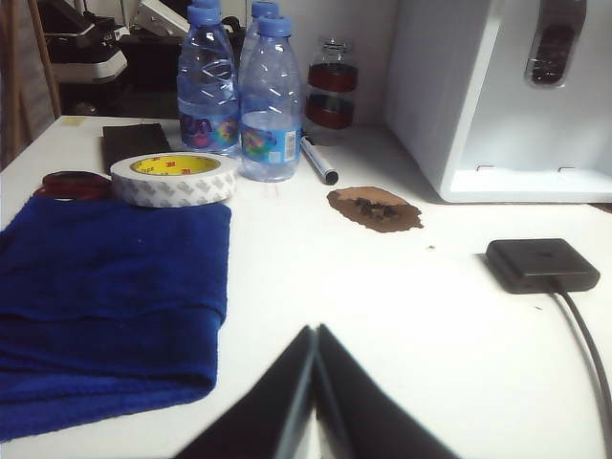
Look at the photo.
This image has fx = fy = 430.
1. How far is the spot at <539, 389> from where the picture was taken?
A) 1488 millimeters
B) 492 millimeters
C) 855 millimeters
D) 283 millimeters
D) 283 millimeters
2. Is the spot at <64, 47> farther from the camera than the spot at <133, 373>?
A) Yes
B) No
A) Yes
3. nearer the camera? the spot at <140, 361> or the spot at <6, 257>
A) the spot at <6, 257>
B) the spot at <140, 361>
B) the spot at <140, 361>
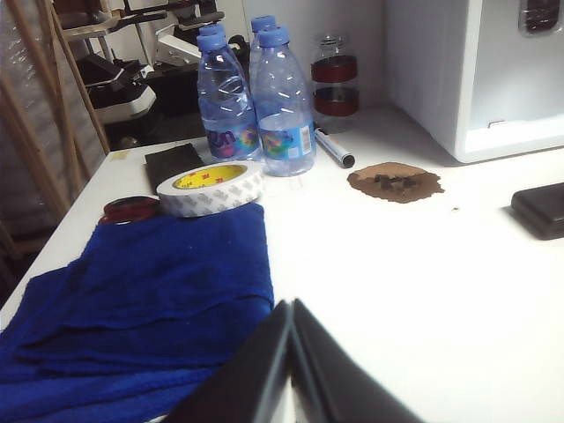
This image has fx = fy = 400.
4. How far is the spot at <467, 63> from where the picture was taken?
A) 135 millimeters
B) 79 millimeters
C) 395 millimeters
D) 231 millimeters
C) 395 millimeters
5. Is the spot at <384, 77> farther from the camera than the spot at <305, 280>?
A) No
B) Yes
B) Yes
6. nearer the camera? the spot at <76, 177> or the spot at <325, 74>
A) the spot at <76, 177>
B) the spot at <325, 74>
B) the spot at <325, 74>
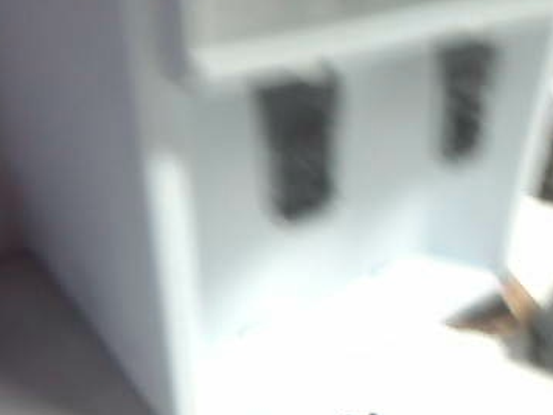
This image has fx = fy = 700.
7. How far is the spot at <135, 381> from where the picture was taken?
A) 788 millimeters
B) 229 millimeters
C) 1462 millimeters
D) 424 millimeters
D) 424 millimeters
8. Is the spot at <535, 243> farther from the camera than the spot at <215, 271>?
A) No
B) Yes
B) Yes
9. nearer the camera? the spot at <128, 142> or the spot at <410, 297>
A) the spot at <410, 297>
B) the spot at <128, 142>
B) the spot at <128, 142>
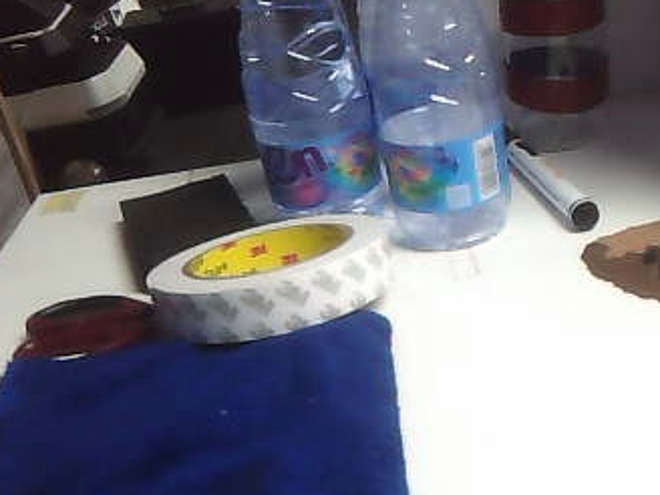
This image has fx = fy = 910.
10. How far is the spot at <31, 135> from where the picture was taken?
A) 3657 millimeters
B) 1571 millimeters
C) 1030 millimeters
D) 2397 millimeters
D) 2397 millimeters
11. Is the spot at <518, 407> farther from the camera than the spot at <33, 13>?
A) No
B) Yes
A) No
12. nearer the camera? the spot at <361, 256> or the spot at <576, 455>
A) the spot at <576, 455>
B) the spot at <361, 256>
A) the spot at <576, 455>
